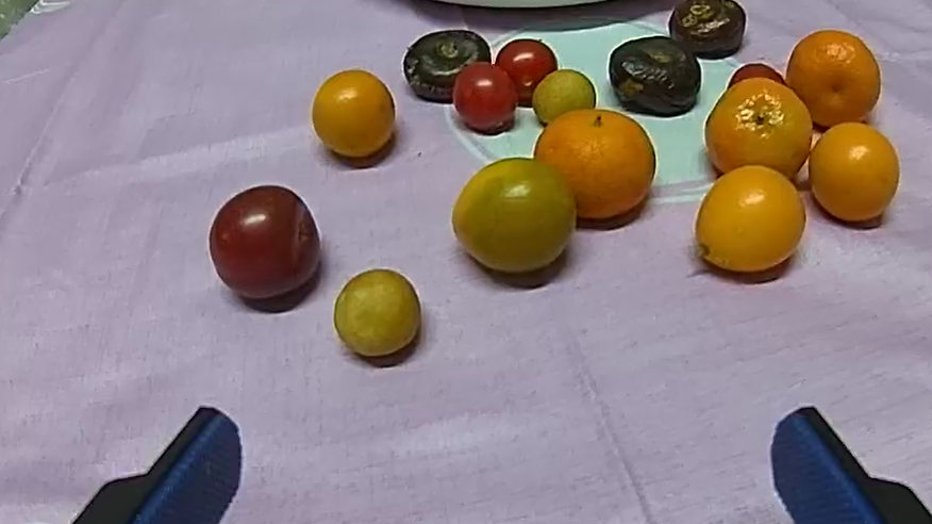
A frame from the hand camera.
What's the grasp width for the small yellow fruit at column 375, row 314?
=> 3 cm.
